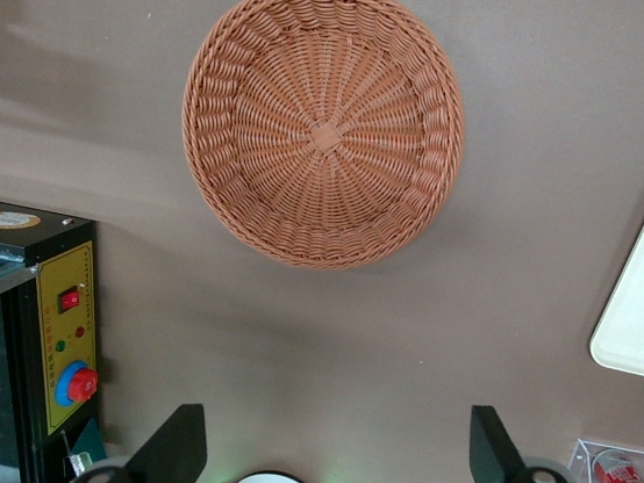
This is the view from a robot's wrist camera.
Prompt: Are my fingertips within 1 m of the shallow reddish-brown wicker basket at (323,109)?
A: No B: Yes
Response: B

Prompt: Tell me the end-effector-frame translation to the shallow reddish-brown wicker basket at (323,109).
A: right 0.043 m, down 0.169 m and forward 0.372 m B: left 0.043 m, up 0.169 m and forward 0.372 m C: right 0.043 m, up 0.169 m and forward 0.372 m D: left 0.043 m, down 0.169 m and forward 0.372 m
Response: B

